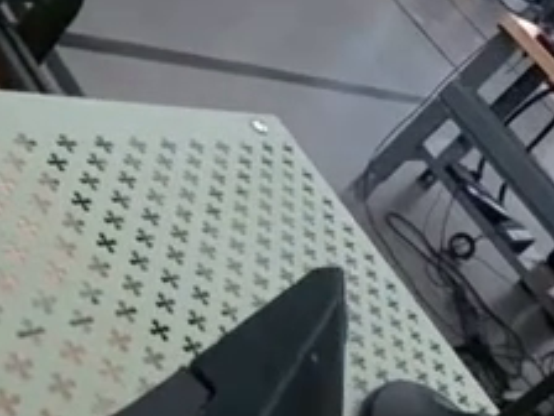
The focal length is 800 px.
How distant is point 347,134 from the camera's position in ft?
10.089

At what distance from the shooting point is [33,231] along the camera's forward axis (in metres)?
0.230

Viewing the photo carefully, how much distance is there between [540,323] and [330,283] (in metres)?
2.838

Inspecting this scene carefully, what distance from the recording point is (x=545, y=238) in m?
2.750

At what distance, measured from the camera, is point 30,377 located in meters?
0.197

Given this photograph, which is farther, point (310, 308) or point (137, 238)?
point (137, 238)

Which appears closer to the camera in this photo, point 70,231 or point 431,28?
point 70,231

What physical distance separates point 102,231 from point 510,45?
249.8 cm

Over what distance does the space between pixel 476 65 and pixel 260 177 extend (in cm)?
239.4

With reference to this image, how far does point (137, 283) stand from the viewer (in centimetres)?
24.2

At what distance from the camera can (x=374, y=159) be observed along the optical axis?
2825mm

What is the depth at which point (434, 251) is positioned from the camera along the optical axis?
2.835 m

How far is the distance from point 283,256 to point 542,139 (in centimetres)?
304.9

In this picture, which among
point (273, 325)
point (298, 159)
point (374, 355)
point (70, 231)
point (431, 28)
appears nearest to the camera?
point (273, 325)

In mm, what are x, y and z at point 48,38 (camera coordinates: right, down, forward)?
(-159, -120, 584)

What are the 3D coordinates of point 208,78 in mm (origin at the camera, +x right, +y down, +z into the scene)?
(-213, -426, 2652)

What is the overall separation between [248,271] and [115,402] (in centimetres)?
8.6

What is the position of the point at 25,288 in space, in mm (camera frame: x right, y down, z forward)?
(-62, 20, 214)

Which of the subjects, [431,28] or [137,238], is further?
[431,28]

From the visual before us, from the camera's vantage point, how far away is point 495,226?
8.958ft

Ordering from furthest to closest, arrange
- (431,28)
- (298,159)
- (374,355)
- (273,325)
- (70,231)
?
(431,28) → (298,159) → (374,355) → (70,231) → (273,325)

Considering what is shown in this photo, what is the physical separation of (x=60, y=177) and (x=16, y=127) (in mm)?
21

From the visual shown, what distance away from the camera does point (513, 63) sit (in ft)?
9.460
